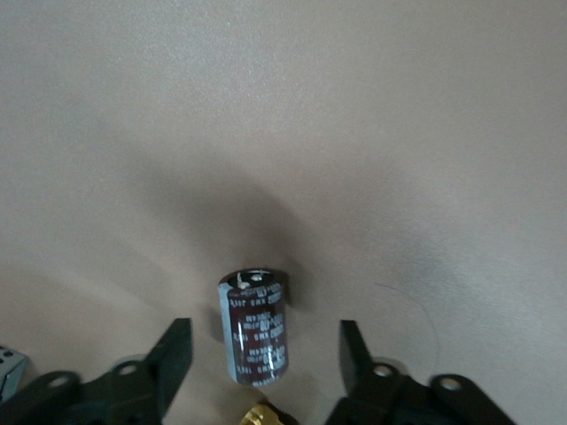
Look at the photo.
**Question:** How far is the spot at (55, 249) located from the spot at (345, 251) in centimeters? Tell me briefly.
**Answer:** My estimate is 14.4cm.

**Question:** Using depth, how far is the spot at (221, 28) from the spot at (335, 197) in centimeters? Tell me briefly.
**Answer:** Roughly 9.1cm.

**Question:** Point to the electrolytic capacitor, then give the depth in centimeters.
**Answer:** (254, 328), 15.1cm

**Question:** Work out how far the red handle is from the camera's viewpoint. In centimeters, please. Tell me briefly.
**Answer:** I can't tell, because I don't see any red handle.

